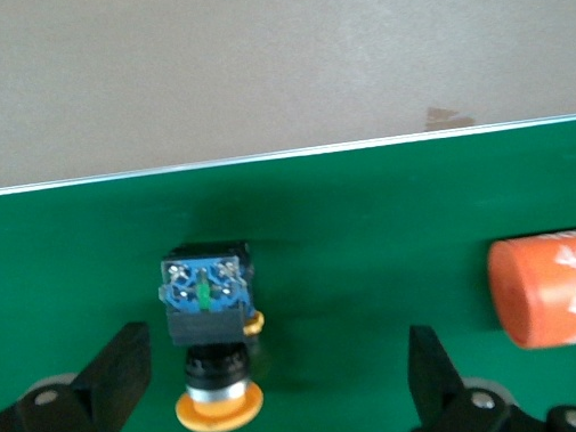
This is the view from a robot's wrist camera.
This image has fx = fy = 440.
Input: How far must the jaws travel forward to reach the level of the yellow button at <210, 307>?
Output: Approximately 0.016 m.
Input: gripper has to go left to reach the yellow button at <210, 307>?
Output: yes
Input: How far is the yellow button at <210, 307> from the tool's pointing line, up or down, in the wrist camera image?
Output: That's 0.005 m up, gripper frame.
